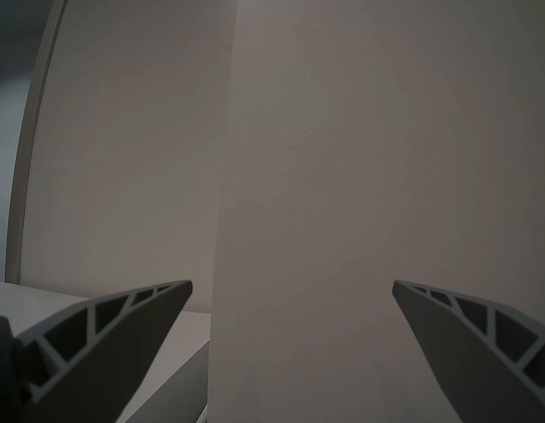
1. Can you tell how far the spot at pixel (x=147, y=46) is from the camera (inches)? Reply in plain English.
The spot at pixel (x=147, y=46) is at a depth of 21.0 in.
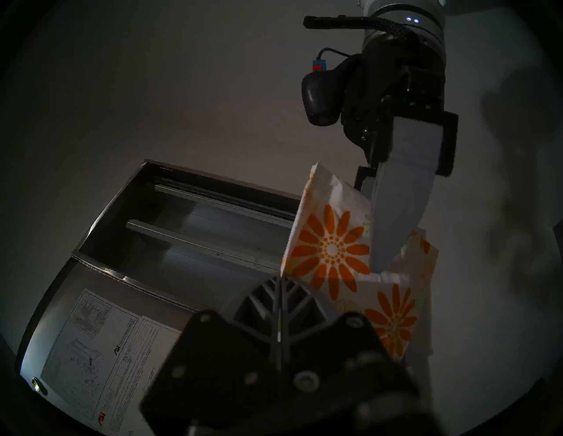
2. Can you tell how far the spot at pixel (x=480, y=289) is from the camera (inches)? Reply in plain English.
The spot at pixel (x=480, y=289) is at a depth of 17.2 in.
